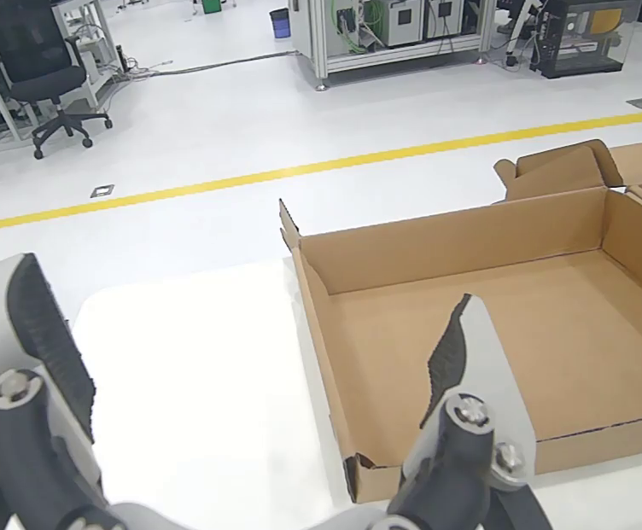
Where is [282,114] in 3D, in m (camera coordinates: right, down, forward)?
(-0.255, -0.998, 2.731)

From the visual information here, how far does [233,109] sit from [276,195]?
4.079ft

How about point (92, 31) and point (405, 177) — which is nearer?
point (405, 177)

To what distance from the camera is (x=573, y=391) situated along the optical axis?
0.339 m

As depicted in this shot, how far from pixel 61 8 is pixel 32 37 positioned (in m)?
0.375

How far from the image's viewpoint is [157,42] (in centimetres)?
455.8

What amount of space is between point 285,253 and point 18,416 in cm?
161.4

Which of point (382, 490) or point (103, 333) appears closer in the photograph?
point (382, 490)

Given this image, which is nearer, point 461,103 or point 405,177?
point 405,177

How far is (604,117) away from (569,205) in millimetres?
2448

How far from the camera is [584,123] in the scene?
7.750 feet

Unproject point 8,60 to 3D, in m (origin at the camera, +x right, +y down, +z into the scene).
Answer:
(-2.177, -1.468, 2.507)

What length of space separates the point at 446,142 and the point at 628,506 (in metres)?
2.221

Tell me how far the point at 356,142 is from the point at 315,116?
1.558 feet

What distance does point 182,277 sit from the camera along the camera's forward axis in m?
0.477

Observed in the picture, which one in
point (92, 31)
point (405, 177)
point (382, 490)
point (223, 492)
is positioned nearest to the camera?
point (382, 490)

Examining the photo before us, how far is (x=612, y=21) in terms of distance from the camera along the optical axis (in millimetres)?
2836

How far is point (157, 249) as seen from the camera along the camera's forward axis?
174.2 centimetres

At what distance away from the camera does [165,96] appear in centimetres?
330.6

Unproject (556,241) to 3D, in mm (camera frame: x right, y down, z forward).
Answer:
(237, -23, 457)

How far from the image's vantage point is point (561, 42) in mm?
2826

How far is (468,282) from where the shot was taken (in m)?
0.441

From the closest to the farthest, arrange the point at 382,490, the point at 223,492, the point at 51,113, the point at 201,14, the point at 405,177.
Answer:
1. the point at 382,490
2. the point at 223,492
3. the point at 405,177
4. the point at 51,113
5. the point at 201,14
